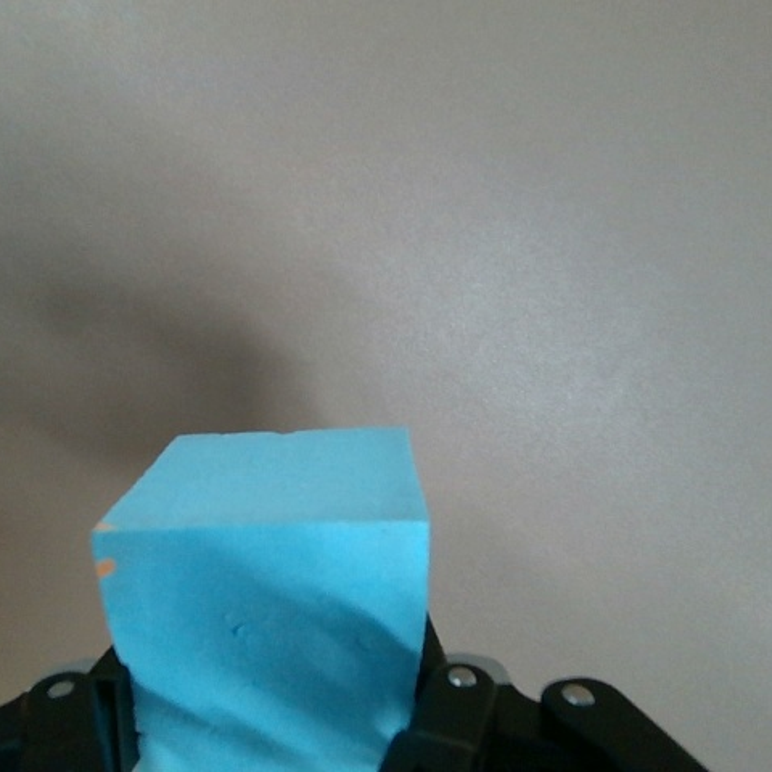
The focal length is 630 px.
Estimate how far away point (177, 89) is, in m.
0.243
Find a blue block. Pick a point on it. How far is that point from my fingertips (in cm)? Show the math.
Where the fingertips would meet: pixel (285, 615), depth: about 16.4 cm
Blue block: pixel (261, 558), depth: about 11.3 cm
Forward = object depth - fingertip depth = 11.3 - 16.4 = -5.1 cm
Right of the fingertips: about -0.1 cm
Down from the fingertips: about -2.9 cm
Straight-line distance = sqrt(forward^2 + right^2 + down^2) = sqrt((-5.1)^2 + (-0.1)^2 + (-2.9)^2) = 5.9 cm
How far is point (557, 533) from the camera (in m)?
0.274
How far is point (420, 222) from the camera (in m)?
0.252
